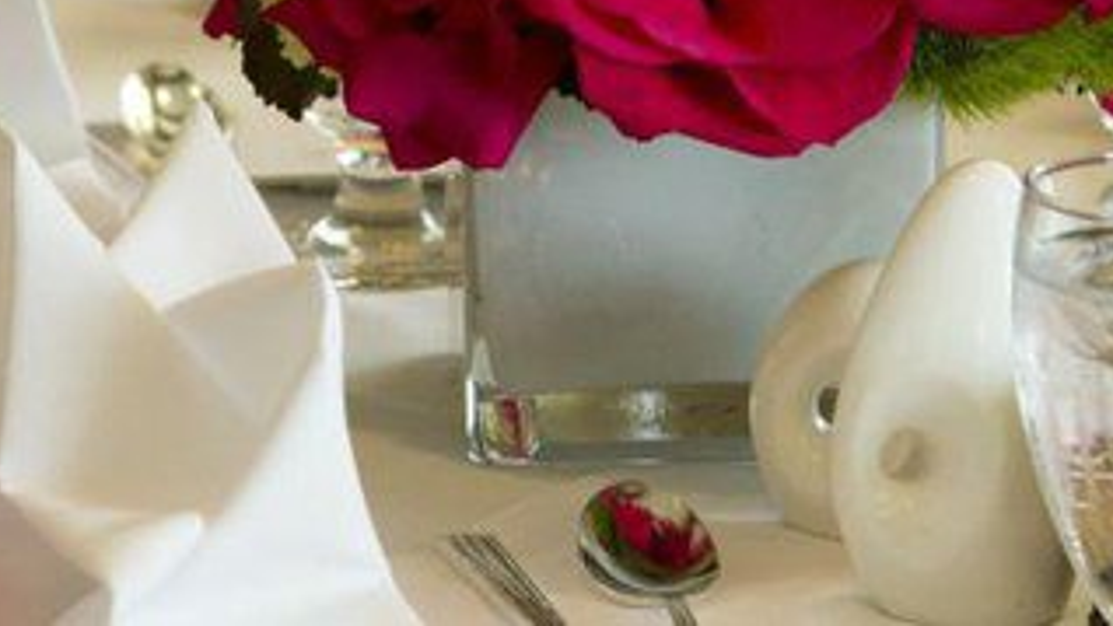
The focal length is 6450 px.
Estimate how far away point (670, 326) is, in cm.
165.7
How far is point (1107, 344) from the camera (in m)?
1.465
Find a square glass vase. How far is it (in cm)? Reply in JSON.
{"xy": [656, 278], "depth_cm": 165.6}
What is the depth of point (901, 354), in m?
1.555
